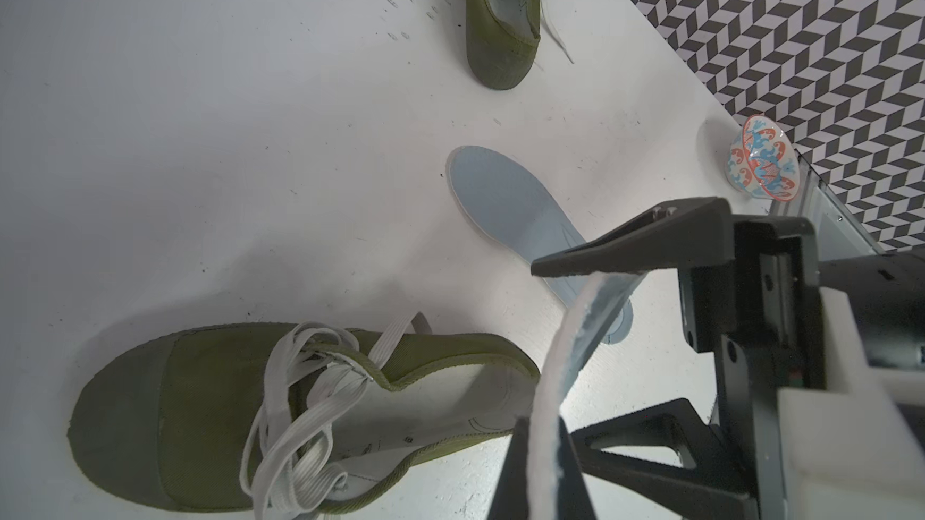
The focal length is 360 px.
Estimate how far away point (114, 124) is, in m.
0.252
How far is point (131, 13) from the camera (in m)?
0.276
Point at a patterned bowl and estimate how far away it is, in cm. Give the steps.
Location: (768, 169)
Edges: (760, 198), (769, 119)
Size in pixels = sqrt((769 - 760)^2 + (198 - 119)^2) = 80 px
Real size: about 11.7 cm
Distance from the camera = focal length * real size / size in pixels = 360 * 11.7 / 80 = 52.6 cm
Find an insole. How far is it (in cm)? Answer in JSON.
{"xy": [510, 206], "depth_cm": 35.5}
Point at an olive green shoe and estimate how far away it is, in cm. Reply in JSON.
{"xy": [279, 417], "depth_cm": 16.1}
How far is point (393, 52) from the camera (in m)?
0.354
